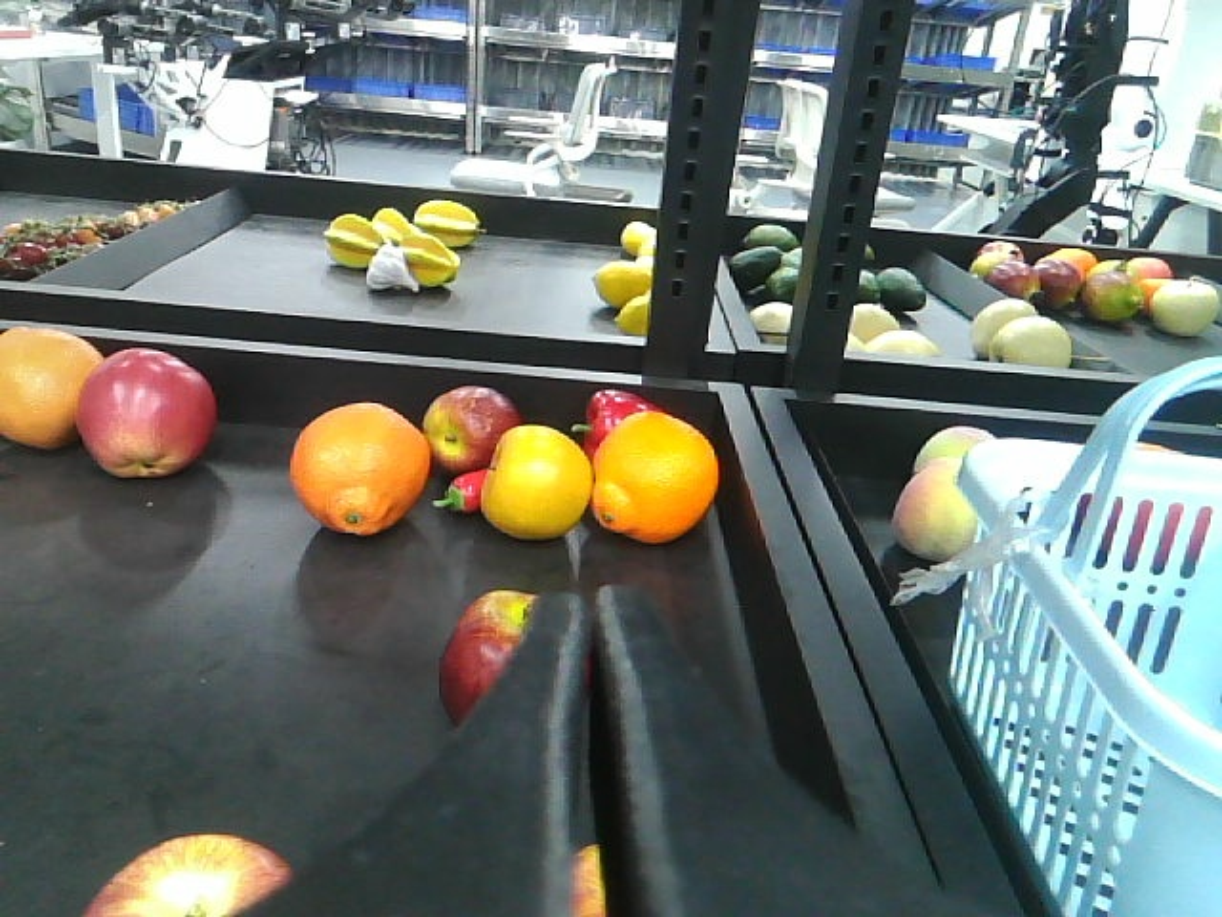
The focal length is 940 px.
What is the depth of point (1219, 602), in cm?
54.8
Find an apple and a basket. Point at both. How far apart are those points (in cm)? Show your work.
Apple: pixel (487, 648), depth ≈ 45.1 cm
Basket: pixel (1100, 629), depth ≈ 36.4 cm
Difference in the image plane ≈ 24.5 cm
Depth difference = 45.1 − 36.4 = 8.7 cm
Total distance = √(difference in the image plane² + depth difference²) = √(24.5² + 8.7²) = 26.0 cm
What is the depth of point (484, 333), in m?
0.921
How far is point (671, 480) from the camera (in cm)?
66.2
